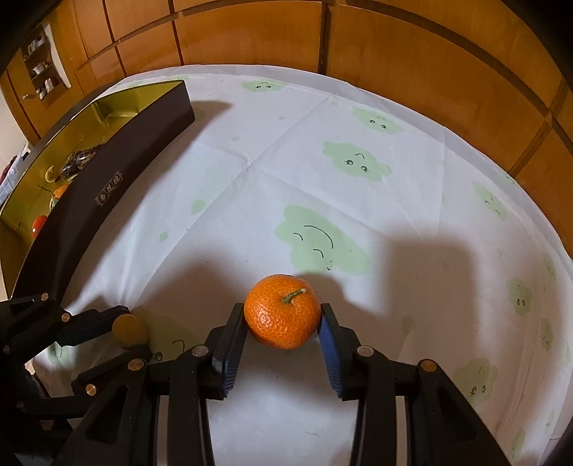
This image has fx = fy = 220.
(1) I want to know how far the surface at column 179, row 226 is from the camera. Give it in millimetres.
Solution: 153 millimetres
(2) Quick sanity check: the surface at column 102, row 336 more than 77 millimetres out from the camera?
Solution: Yes
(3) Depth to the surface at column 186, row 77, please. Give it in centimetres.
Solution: 29.8 centimetres
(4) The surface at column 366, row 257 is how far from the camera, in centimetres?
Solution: 14.7 centimetres
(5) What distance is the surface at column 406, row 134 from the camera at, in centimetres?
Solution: 21.2 centimetres
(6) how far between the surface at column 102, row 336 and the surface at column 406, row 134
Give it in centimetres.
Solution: 36.6 centimetres
